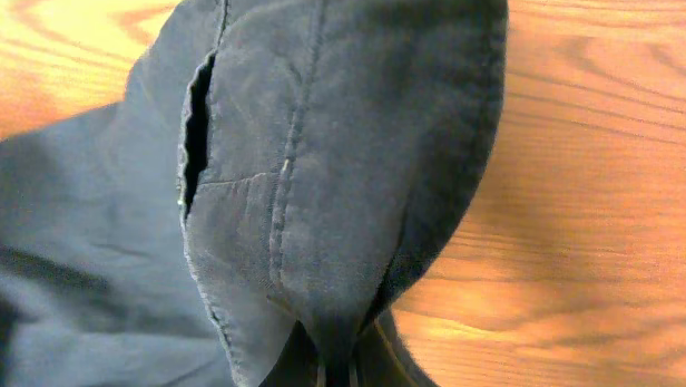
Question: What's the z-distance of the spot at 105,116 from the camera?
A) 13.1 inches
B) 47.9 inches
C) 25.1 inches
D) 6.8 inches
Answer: A

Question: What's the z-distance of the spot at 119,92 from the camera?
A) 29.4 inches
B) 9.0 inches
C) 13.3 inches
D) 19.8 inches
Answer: C

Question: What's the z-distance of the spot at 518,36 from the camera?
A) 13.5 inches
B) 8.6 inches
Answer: A

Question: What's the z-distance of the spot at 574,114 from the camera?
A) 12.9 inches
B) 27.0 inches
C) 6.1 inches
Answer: A

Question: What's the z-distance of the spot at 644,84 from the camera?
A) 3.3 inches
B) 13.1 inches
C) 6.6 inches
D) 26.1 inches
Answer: B

